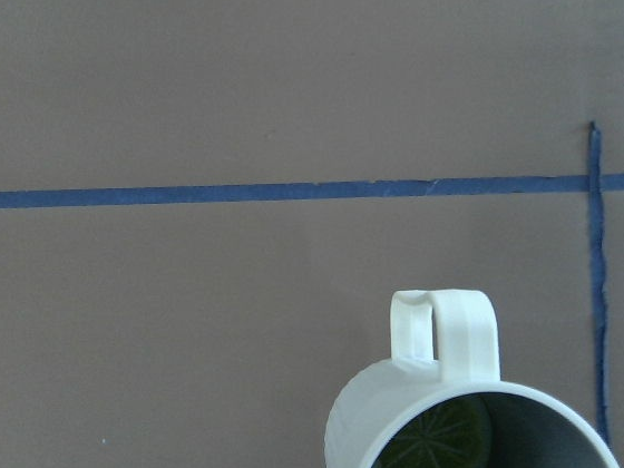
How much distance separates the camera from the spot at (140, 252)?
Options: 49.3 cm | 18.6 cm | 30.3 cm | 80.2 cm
30.3 cm
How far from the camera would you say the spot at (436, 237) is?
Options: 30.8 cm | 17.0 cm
30.8 cm
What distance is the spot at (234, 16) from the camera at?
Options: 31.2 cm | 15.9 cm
31.2 cm
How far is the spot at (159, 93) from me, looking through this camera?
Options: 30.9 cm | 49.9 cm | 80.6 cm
30.9 cm
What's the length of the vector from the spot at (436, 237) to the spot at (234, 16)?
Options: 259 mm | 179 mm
179 mm
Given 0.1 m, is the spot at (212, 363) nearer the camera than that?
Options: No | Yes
No
